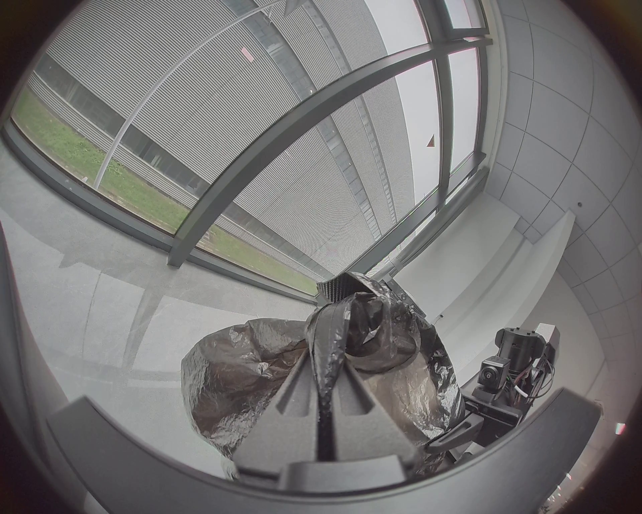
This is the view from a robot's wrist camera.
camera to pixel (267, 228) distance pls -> 3 ft.
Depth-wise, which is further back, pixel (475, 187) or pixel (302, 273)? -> Pixel (475, 187).
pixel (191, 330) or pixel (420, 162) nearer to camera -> Pixel (191, 330).
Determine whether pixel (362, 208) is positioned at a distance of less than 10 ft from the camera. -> Yes.
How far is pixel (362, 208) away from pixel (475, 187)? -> 6 ft.
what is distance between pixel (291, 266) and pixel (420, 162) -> 4 ft.
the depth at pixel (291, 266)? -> 4 ft.
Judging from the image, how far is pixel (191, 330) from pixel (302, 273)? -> 3 ft.
